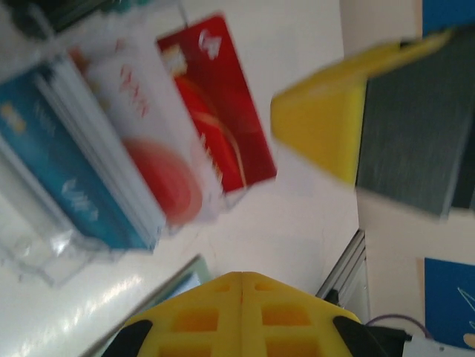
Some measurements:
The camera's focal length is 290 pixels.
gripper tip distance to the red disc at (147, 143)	7 centimetres
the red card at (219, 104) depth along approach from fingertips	7 centimetres
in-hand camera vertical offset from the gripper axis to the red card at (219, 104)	4 centimetres up
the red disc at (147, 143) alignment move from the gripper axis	4 centimetres left / 3 centimetres up
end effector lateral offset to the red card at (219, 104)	1 centimetre to the left
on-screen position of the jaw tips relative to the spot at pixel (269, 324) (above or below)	above
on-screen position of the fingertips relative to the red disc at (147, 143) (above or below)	below
